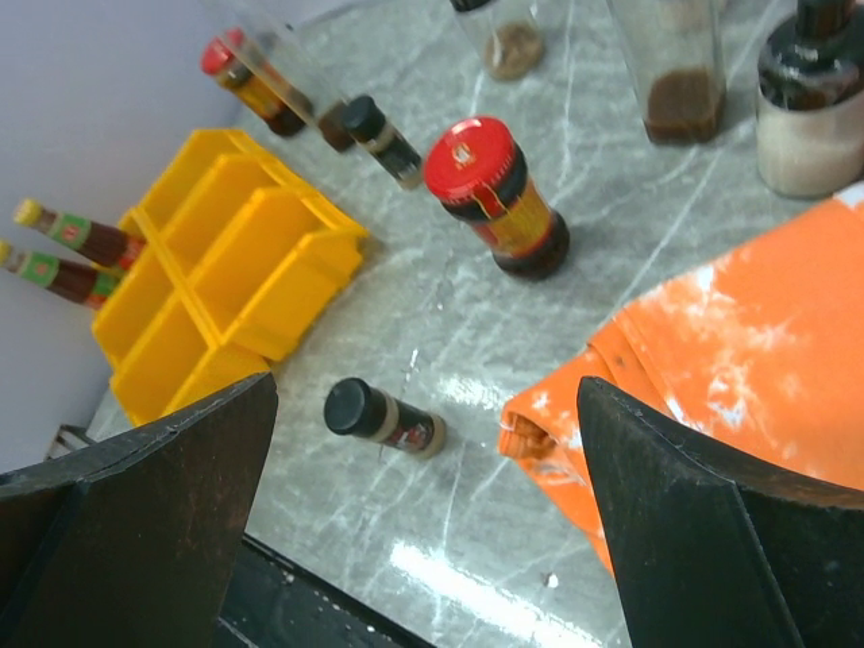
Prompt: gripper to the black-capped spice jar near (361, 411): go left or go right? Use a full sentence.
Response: Relative to the gripper, the black-capped spice jar near (361, 411) is on the left.

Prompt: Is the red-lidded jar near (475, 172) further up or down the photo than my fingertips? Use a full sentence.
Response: The red-lidded jar near (475, 172) is further up in the photo.

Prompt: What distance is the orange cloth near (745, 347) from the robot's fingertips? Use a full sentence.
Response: The separation between the fingertips and the orange cloth near (745, 347) measures 248 millimeters.

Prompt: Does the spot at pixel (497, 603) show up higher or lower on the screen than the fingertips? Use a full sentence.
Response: The spot at pixel (497, 603) is lower in the image.

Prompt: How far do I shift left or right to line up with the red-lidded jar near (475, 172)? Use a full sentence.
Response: To line the gripper up with the red-lidded jar near (475, 172), it needs to move 25 millimeters right.

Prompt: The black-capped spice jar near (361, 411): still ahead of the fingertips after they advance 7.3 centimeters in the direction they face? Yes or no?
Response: yes

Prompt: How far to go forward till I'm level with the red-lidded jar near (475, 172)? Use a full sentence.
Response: Along where the gripper points, the separation between its tips and the red-lidded jar near (475, 172) is 213 millimeters.

